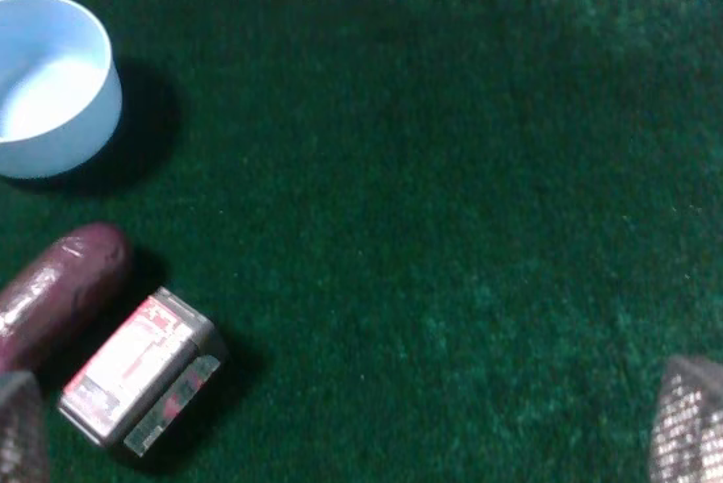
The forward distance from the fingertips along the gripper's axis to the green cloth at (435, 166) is 14.7 inches.
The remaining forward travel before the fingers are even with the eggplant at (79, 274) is 11.1 inches.
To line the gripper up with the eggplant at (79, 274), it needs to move 5.2 inches to the left.
